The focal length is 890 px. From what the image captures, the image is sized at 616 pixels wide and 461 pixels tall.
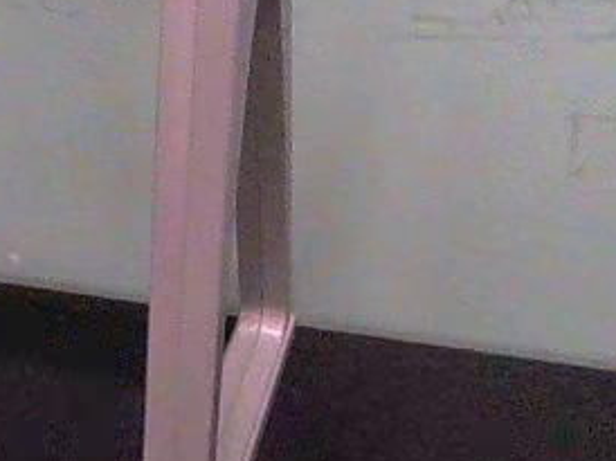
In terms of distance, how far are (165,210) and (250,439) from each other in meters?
0.127

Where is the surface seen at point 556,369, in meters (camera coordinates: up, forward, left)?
(-0.063, 0.410, -0.109)

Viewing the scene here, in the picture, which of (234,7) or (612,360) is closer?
(234,7)

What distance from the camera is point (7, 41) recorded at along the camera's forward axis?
392mm

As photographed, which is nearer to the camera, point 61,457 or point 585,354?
point 61,457

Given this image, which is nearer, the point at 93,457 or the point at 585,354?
the point at 93,457

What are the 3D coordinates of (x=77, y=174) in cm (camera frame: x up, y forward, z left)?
(2.7, 41.9, 11.1)

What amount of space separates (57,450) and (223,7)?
0.651 feet

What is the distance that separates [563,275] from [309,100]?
0.442ft

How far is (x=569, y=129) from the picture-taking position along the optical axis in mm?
376

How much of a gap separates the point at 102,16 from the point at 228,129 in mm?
173

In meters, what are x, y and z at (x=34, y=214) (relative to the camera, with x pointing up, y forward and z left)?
(0.008, 0.433, 0.137)

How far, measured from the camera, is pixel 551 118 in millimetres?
374

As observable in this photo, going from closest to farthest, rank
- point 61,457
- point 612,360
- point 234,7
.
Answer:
1. point 234,7
2. point 61,457
3. point 612,360

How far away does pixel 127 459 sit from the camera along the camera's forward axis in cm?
33.8

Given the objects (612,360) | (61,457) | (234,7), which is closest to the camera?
(234,7)

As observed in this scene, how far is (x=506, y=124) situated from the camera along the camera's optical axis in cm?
37.8

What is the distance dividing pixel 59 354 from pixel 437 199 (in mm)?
183

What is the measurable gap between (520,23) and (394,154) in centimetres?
7.0

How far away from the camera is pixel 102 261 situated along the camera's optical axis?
0.440 meters

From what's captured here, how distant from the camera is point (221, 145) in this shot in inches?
9.38

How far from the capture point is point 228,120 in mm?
237

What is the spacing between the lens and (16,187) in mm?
426
